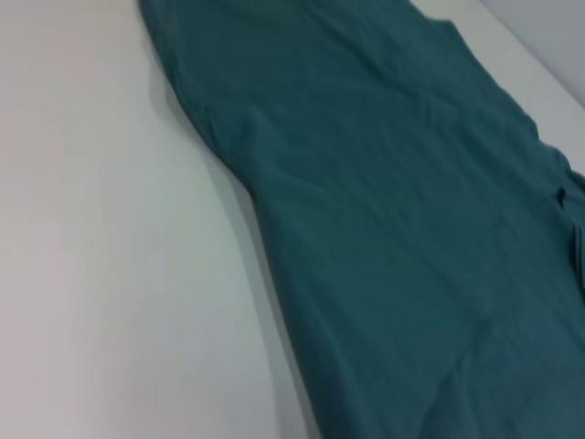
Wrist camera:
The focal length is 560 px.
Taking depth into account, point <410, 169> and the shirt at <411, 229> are 0.08 meters apart.
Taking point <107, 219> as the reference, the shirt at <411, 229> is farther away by 0.12 meters.
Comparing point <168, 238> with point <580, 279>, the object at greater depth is point <580, 279>.
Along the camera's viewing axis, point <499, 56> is 0.91 meters out.
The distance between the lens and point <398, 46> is 0.64 meters.
